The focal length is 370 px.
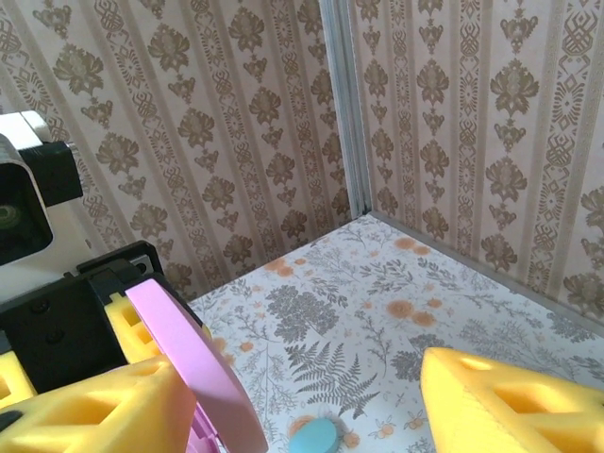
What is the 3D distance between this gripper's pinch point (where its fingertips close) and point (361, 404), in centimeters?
42.3

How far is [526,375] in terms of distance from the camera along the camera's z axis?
73 millimetres

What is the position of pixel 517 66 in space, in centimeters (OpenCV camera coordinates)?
(27.9, -20.9, 47.7)

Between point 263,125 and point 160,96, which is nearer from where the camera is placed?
point 160,96

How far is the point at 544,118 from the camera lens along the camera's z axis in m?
0.475

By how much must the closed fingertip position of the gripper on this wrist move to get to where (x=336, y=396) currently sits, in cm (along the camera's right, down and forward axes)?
(4.0, 18.8, 38.7)

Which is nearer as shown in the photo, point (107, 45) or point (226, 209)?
point (107, 45)

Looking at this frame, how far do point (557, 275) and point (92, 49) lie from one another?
78.4 cm

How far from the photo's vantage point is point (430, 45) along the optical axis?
579 millimetres

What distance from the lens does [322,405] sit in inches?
18.64

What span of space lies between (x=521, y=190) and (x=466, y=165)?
0.327 feet

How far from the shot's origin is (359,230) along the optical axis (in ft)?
2.649

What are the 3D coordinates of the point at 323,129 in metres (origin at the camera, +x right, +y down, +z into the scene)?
(0.040, -0.211, 0.808)

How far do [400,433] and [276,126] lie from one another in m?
0.576

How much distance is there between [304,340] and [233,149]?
0.388 meters

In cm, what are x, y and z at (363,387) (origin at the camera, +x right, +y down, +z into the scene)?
(7.8, 21.2, 48.3)

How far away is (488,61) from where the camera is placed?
1.669 feet

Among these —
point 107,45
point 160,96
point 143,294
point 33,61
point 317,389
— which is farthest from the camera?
point 160,96

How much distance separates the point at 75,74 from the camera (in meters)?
0.558

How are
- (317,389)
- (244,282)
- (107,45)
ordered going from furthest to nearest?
(244,282) → (107,45) → (317,389)

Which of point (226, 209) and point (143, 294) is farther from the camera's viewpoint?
point (226, 209)

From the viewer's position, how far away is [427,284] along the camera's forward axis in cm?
62.4

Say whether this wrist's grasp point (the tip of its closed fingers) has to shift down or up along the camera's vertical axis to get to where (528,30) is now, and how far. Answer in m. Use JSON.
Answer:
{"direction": "up", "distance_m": 0.276}

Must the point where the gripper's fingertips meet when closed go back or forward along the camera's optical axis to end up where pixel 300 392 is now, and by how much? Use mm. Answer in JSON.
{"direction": "forward", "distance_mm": 403}

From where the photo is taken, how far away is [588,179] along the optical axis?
1.500 feet

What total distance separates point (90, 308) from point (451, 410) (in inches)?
5.61

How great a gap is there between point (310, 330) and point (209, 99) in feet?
1.458
